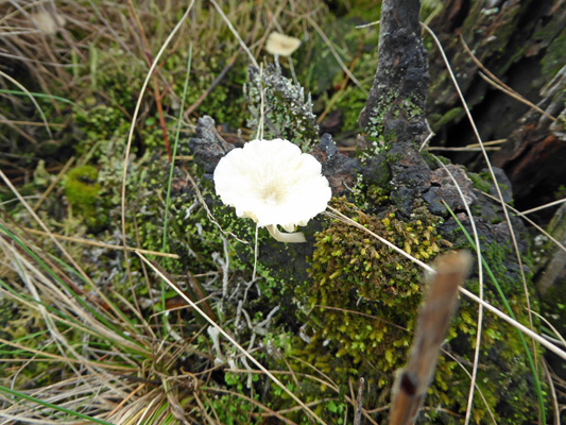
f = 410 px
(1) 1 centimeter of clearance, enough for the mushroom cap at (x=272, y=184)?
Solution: No.
